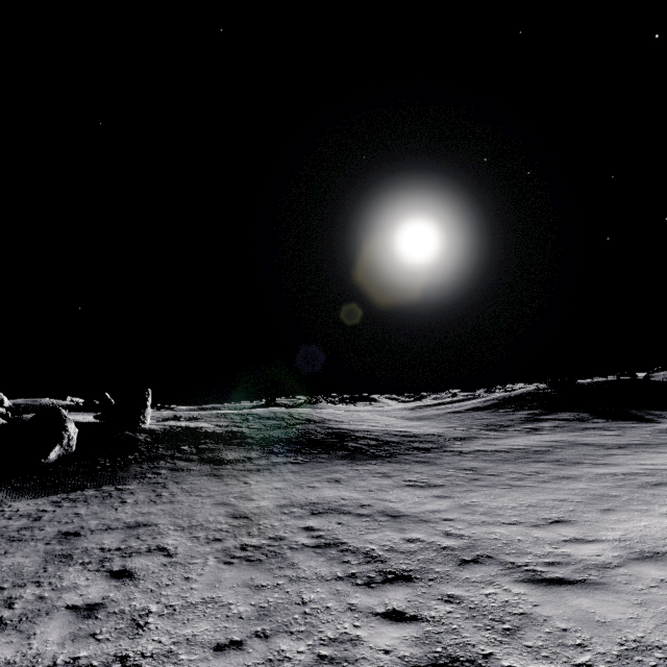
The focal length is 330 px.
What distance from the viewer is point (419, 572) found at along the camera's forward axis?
5.88m

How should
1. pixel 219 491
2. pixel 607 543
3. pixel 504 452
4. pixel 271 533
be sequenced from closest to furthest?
pixel 607 543 → pixel 271 533 → pixel 219 491 → pixel 504 452

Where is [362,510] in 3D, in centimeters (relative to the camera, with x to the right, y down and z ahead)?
(81, 501, 945)

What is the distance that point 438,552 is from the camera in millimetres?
6523

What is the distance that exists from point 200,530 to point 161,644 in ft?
14.7

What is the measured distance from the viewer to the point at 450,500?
31.4 ft

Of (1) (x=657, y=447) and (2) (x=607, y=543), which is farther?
(1) (x=657, y=447)

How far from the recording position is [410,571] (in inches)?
234

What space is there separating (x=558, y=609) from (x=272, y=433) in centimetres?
2012

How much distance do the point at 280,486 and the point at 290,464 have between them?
333cm

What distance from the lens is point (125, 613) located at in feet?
18.0

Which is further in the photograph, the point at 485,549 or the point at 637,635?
the point at 485,549

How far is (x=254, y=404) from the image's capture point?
51344 mm

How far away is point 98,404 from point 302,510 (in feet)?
197

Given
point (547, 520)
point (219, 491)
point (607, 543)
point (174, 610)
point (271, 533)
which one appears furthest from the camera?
point (219, 491)

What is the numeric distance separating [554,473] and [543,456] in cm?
263

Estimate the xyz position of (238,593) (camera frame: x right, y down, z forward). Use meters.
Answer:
(-1.65, 4.49, 5.76)

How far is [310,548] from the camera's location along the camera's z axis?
7309 millimetres

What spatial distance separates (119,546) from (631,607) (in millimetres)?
10080

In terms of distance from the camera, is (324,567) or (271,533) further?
(271,533)

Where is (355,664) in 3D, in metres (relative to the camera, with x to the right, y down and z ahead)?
(0.26, 3.87, 3.90)

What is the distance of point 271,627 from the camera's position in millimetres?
4770

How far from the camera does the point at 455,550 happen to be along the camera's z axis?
6527 millimetres
